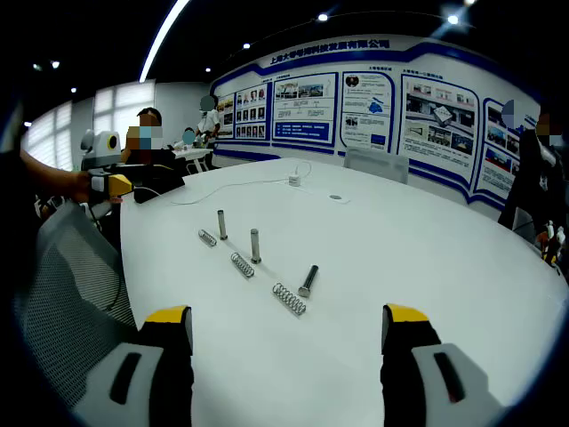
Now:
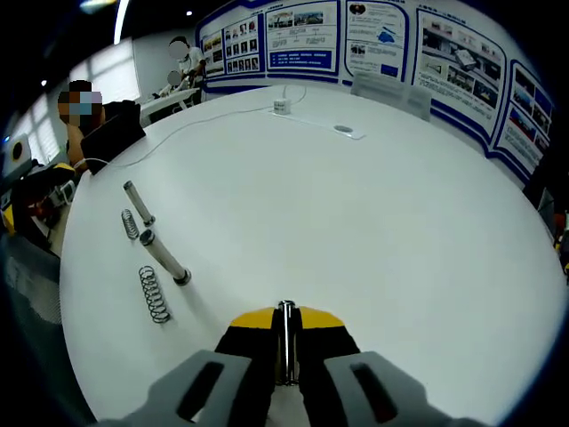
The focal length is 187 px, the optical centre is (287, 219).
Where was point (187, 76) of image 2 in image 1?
[202, 134]
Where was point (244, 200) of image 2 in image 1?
[284, 232]
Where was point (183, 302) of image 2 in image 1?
[260, 269]
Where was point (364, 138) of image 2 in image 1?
[349, 202]
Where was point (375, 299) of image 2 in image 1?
[353, 268]
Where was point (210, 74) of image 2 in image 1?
[220, 136]
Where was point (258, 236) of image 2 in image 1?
[294, 246]
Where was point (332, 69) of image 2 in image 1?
[329, 141]
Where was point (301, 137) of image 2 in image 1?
[310, 202]
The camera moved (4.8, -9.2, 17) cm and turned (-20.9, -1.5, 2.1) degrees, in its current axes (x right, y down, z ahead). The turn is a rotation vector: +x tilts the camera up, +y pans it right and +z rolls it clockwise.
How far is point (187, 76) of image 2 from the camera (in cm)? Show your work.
Same point in image 1: (202, 134)
Lens distortion: too large to triangulate
Estimated depth ≈ 166.0 cm
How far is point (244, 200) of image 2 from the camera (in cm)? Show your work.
Same point in image 1: (284, 232)
Lens distortion: small
Corrected for the turn = (284, 232) rotated by (20.9, 1.5, -2.1) degrees = (288, 162)
Disparity in x = 288 - 244 = 44 px
Pixels from centre = 288 - 287 = 1 px
Depth = (focal length · move right - pixels from centre · move ahead) / disparity = (187 · 4.8 - 1 · 17) / 44 = (897.6 - 17) / 44 = 880.6 / 44 = 20.0 cm
